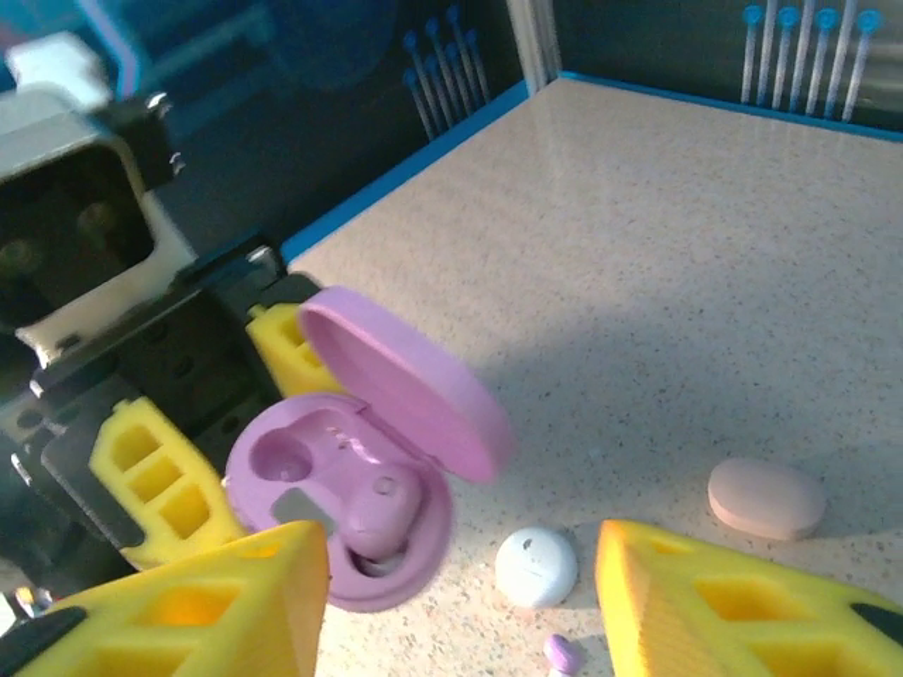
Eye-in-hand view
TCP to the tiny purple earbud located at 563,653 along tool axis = 12.8 centimetres.
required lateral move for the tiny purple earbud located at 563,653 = Right.
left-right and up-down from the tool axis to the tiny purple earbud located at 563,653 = Right: 5.9 centimetres and down: 21.5 centimetres.
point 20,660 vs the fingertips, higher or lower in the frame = Lower.
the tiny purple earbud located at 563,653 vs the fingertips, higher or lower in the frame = Lower.
